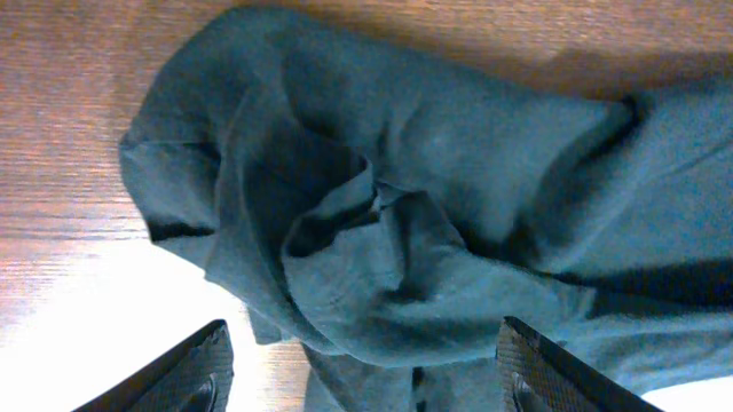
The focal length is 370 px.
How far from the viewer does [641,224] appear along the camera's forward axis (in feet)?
0.647

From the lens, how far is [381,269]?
0.568ft

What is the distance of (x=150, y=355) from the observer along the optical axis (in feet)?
0.691

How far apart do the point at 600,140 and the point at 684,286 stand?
10.7cm

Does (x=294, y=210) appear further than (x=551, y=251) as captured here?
No

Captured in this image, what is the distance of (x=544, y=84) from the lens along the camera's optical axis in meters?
0.175

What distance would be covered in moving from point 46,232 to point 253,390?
14.0cm

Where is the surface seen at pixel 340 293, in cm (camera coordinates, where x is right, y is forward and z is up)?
(-1.3, 17.0, -4.0)

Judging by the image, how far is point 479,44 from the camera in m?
0.169

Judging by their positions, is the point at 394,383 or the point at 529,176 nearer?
the point at 529,176

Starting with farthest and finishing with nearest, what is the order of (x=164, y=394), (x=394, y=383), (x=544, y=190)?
(x=394, y=383)
(x=544, y=190)
(x=164, y=394)

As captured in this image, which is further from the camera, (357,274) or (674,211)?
(674,211)

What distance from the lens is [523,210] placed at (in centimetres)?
19.2

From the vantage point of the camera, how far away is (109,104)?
6.64 inches

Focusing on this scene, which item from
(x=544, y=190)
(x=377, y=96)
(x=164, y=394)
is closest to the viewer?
(x=164, y=394)

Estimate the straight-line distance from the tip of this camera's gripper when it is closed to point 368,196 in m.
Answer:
0.081

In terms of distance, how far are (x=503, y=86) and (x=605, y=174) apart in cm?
6.6

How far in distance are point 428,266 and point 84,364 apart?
8.03 inches

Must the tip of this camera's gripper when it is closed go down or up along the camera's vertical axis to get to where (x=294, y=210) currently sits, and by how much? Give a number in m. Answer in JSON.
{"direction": "up", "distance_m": 0.032}

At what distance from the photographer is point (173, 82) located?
0.162m

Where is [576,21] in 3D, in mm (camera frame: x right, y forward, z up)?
(95, 167, 84)

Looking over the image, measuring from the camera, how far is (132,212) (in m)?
0.184

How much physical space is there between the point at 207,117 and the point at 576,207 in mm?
182

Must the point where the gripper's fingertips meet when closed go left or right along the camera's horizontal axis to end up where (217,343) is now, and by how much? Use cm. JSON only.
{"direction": "left", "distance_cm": 3.4}

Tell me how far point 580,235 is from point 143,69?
0.730 ft

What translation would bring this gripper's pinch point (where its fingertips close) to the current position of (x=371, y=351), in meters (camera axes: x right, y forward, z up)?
(0.003, 0.087, -0.038)

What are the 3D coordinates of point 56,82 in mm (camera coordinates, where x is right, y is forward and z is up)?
(-140, 165, 56)
